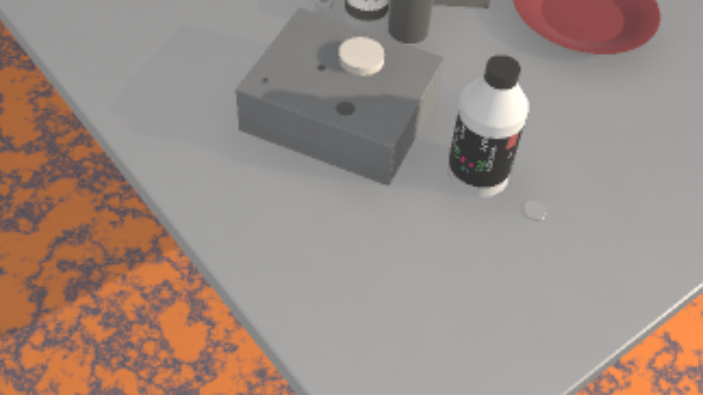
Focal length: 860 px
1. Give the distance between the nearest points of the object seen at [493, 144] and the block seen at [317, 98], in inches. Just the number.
1.6
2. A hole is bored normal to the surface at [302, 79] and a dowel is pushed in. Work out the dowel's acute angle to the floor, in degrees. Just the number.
90
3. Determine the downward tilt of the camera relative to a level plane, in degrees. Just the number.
51
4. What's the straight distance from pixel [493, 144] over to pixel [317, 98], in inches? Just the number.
6.8
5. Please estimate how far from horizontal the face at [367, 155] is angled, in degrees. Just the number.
90
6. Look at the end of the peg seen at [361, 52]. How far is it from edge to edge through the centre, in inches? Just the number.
1.8
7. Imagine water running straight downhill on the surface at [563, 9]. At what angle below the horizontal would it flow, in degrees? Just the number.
0
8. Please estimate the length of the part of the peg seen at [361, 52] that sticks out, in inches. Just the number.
0.4
